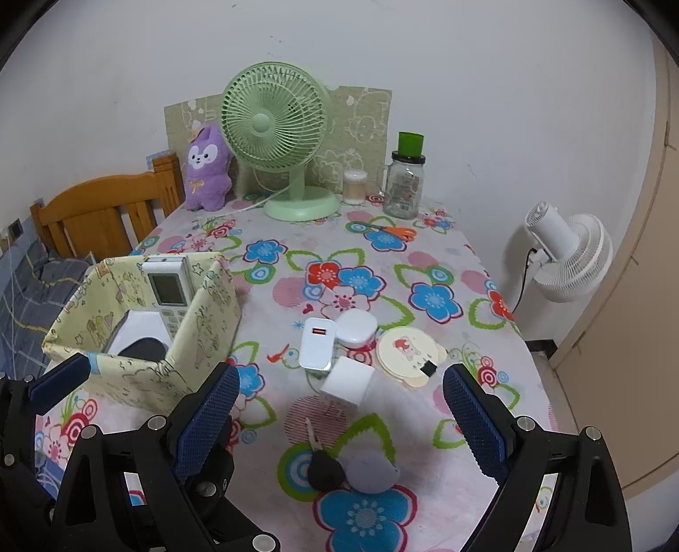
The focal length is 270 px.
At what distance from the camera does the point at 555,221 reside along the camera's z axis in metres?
0.52

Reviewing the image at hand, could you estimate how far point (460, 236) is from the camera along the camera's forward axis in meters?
0.53

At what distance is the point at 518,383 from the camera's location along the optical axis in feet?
0.83

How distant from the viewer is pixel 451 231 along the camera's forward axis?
1.796 feet

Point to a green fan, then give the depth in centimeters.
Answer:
(275, 122), 39.0 centimeters

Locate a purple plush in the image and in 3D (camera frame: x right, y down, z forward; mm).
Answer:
[209, 169], at (-306, -256, 552)

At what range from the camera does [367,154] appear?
0.63 metres

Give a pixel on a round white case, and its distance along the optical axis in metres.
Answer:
(358, 327), 0.303 metres

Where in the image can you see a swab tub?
[355,187]

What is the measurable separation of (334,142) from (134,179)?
593 mm

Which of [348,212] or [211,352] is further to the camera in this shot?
[348,212]

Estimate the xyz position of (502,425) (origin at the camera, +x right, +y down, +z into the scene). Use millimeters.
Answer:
(50, 45, 62)

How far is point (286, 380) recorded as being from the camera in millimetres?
262

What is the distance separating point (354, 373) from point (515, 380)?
0.20 meters

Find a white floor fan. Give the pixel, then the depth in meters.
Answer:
(571, 259), 0.518 meters

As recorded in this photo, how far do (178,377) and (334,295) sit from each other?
0.779 feet

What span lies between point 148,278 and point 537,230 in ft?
2.58

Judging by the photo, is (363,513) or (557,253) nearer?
(363,513)

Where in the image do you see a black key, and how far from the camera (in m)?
[325, 468], 0.187 m

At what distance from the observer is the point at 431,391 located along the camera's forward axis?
10.03 inches

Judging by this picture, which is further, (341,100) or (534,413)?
(341,100)

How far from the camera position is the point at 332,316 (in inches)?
13.34

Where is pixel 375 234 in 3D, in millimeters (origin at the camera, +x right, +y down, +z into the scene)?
(69, -79, 512)
